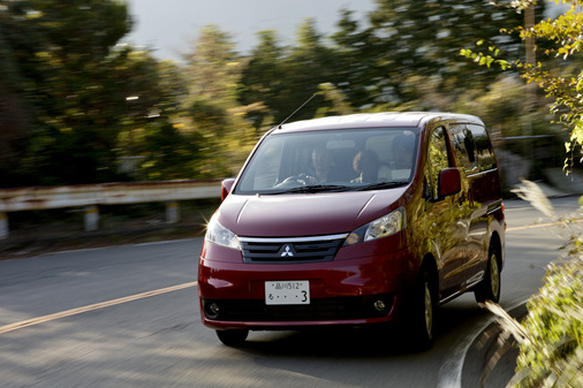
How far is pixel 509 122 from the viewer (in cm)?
3091

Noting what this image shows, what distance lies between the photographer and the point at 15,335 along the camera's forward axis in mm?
8445

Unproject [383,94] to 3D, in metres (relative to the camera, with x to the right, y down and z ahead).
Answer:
(5.34, -5.77, 54.44)

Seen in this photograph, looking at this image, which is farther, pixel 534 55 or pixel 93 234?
pixel 534 55

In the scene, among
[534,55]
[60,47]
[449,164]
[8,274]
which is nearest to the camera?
[449,164]

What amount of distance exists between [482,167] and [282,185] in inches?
109

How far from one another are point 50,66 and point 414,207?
15.1 meters

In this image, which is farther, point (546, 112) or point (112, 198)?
point (546, 112)

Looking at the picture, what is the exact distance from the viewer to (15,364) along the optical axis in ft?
23.9

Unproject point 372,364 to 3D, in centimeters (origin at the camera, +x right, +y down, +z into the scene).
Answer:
(61, 127, 699)

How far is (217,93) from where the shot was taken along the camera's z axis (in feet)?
85.8

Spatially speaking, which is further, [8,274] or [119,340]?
[8,274]

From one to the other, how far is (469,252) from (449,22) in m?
52.0

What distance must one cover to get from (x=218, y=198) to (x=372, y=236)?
1477 cm

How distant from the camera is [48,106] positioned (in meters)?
20.6

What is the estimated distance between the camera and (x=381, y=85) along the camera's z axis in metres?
56.6

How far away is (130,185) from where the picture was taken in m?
18.8

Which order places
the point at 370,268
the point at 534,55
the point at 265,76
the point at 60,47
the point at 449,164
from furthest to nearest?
1. the point at 265,76
2. the point at 534,55
3. the point at 60,47
4. the point at 449,164
5. the point at 370,268

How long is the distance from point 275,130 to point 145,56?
47.5 ft

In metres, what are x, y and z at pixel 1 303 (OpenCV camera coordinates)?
(-3.16, 1.19, 10.25)

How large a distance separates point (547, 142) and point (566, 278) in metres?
25.4

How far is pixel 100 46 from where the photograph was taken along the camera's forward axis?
72.3ft

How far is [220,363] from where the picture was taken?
7.15 metres
